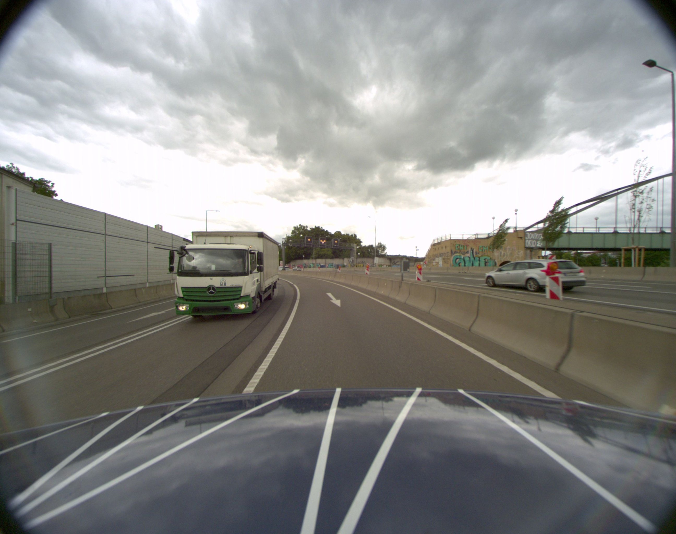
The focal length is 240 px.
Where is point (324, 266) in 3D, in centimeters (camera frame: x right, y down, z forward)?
(-496, -113, 7897)

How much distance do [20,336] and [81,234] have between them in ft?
19.4

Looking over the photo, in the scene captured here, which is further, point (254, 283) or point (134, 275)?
point (134, 275)

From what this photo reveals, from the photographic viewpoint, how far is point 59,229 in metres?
10.3

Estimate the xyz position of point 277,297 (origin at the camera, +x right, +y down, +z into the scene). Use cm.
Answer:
(-358, 163, 1369)

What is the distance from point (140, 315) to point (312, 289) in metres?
9.72

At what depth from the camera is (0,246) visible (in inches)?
387

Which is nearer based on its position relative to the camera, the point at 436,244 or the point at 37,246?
the point at 37,246

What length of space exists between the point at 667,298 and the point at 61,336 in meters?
20.4

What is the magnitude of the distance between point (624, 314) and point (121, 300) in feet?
65.8

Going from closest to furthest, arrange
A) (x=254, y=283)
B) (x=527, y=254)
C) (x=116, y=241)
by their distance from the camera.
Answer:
(x=254, y=283)
(x=116, y=241)
(x=527, y=254)

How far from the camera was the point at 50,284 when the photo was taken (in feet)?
32.5

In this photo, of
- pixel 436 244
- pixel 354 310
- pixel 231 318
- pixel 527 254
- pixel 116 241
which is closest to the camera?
pixel 231 318

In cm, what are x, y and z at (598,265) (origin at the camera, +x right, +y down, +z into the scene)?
(955, -17, 874)

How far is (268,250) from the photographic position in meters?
10.4

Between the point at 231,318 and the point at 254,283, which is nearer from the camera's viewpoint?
the point at 231,318

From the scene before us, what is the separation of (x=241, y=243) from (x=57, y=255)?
8.52 meters

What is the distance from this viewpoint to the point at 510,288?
1201 centimetres

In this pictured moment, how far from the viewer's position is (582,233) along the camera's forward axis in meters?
31.9

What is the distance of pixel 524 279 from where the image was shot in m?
11.2

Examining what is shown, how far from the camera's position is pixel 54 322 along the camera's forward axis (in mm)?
8759

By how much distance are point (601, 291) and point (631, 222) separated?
1181 centimetres

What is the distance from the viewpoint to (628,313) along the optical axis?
22.4 feet
